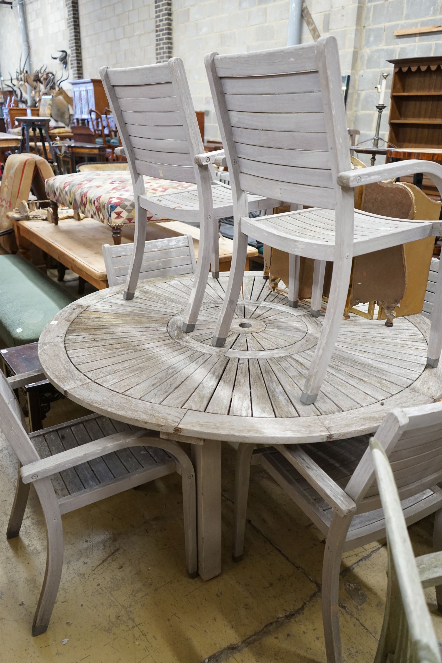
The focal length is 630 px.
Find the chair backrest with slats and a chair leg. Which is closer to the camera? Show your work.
Chair backrest with slats: at (283, 120), depth ≈ 195.5 cm
Chair leg: at (202, 253), depth ≈ 253.3 cm
Comparison: 195.5 < 253.3
Closer to the camera: chair backrest with slats
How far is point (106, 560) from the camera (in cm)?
246.1
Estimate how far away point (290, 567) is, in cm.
244.9
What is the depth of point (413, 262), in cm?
258.7
